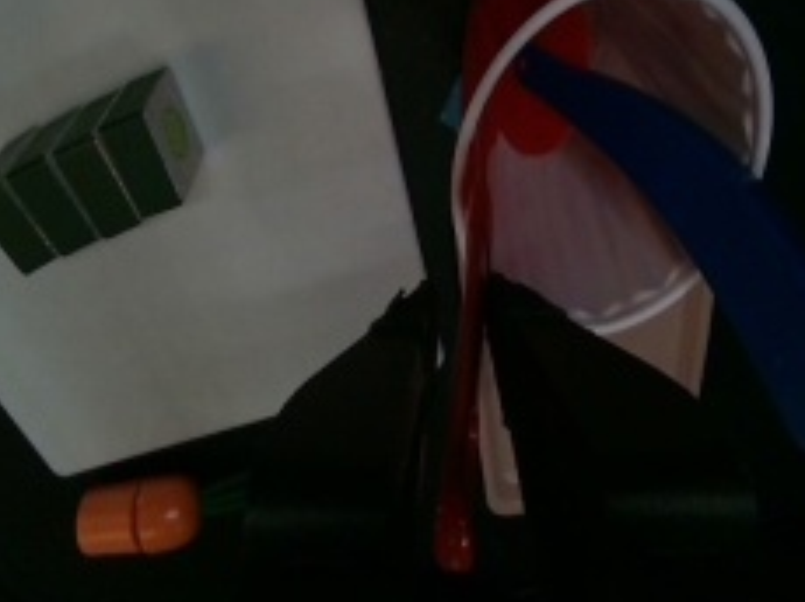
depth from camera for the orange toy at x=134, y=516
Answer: 0.361 m
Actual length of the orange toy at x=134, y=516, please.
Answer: 0.080 m
